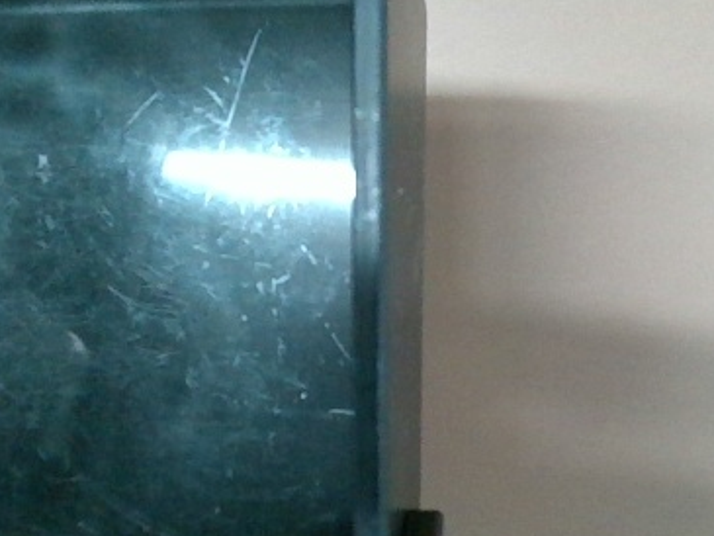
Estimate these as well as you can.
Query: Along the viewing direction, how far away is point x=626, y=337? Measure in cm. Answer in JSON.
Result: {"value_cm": 27.3}
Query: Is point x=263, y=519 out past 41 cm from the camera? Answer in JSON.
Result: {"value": false}
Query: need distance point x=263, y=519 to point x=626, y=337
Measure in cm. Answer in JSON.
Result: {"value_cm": 14.7}
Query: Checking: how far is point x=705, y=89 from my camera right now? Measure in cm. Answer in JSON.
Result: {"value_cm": 26.1}
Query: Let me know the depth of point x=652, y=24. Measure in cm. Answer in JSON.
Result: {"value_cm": 26.3}
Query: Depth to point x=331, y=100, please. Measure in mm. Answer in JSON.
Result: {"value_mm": 203}
